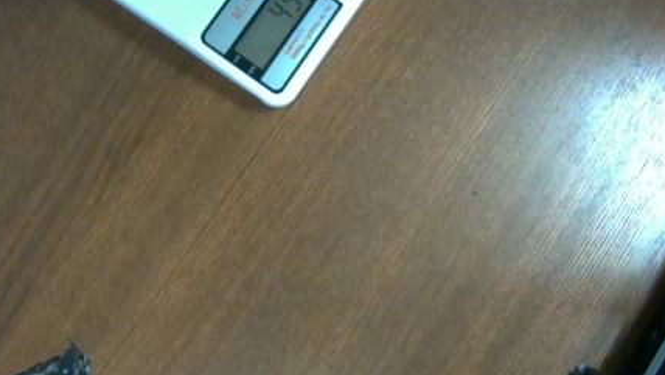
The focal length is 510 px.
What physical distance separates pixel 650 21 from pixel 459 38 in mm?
128

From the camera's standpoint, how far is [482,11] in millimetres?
325

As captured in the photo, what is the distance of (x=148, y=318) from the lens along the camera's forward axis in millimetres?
291

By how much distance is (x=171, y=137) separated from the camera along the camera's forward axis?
1.001 feet

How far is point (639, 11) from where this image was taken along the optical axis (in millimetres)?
330

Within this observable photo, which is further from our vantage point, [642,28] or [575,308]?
[642,28]

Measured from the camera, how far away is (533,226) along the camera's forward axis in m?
0.309

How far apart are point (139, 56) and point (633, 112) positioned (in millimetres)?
311

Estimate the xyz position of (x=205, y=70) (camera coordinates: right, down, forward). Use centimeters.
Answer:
(-7.7, -7.1, 31.1)

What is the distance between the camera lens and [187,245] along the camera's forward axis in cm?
29.7

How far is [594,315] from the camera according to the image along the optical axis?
304 mm

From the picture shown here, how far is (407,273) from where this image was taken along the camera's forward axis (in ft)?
0.990

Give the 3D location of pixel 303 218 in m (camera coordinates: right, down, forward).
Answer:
(-0.017, 0.019, 0.303)

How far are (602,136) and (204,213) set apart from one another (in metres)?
0.252

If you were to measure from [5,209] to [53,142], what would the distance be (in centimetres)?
4.8

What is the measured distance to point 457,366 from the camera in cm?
29.6

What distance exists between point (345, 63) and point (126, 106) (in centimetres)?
13.6

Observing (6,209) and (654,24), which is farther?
(654,24)

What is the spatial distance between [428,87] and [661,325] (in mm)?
200

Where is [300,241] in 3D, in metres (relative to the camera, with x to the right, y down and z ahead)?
(-0.019, 0.033, 0.301)

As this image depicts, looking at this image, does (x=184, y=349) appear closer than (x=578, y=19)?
Yes
